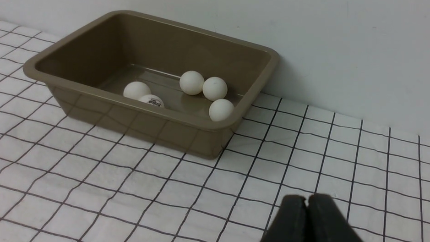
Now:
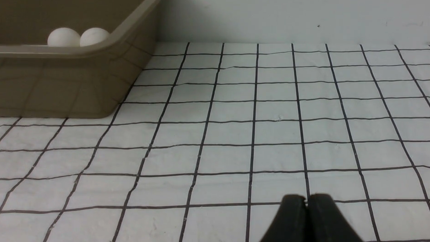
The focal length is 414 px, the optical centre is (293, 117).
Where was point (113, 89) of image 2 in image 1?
[222, 142]
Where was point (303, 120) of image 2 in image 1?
[352, 203]
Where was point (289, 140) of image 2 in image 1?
hidden
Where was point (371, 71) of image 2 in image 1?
[420, 167]
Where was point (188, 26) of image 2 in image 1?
[284, 86]
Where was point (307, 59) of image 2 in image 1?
[370, 141]
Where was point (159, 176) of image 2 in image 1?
[240, 224]
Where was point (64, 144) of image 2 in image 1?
[181, 177]
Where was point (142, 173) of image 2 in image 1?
[230, 219]
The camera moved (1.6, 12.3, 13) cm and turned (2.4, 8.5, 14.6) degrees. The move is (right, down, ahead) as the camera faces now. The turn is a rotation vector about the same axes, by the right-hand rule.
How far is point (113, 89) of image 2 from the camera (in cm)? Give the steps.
Match in image 1: (222, 142)
Lens distortion: small
With the camera's turn undone = (222, 142) rotated by (-2.4, -8.5, -14.6) degrees = (168, 186)
Disparity in y = 186 − 89 = 97 px
Pixels from centre = 186 − 117 = 69 px
Depth = (focal length × move down − pixels from centre × move ahead) ÷ disparity = (414 × 12.3 − 69 × 13) ÷ 97 = (5092.2 − 897) ÷ 97 = 4195.2 ÷ 97 = 43.2 cm
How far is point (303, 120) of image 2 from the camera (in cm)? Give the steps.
Match in image 1: (352, 203)
Lens distortion: small
With the camera's turn undone = (352, 203) rotated by (-2.4, -8.5, -14.6) degrees = (313, 210)
Disparity in y = 210 − 120 = 90 px
Pixels from centre = 210 − 117 = 93 px
Depth = (focal length × move down − pixels from centre × move ahead) ÷ disparity = (414 × 12.3 − 93 × 13) ÷ 90 = (5092.2 − 1209) ÷ 90 = 3883.2 ÷ 90 = 43.1 cm
